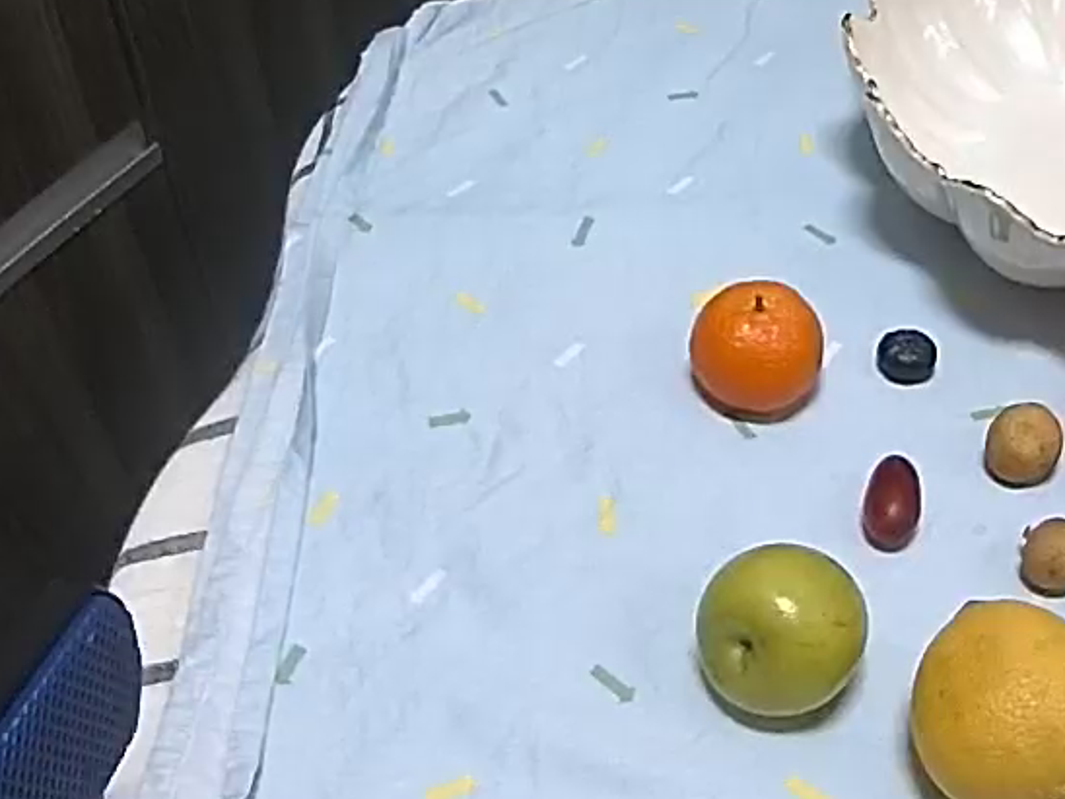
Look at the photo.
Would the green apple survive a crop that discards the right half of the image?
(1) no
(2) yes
(1)
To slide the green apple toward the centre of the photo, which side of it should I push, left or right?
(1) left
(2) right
(2)
